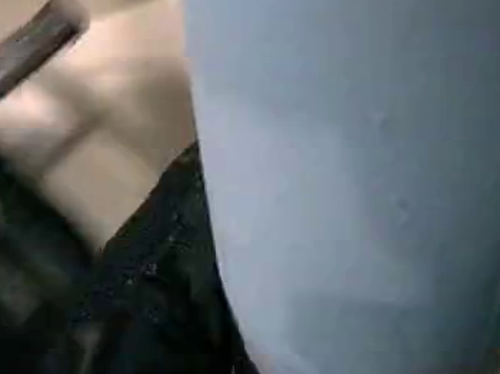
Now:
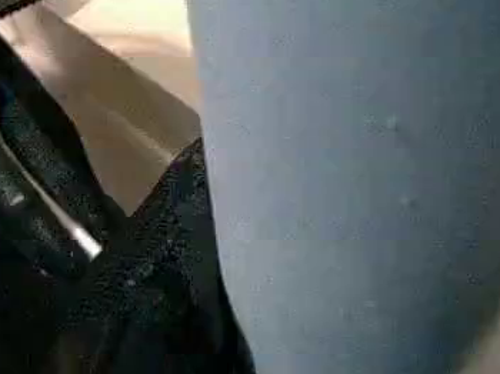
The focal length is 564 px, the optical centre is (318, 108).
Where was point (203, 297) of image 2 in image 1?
on the gripper
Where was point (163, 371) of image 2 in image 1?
on the gripper
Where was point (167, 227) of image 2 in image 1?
on the gripper
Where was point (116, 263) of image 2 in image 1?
on the gripper
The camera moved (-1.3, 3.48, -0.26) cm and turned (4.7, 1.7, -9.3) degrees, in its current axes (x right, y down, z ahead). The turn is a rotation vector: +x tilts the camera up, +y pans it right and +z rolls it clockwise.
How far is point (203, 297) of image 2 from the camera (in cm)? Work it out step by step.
Same point in image 1: it moves with the camera, so can't triangulate
Depth by eye ~ 6.9 cm
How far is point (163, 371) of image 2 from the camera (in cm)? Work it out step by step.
Same point in image 1: it moves with the camera, so can't triangulate
Depth by eye ~ 6.2 cm
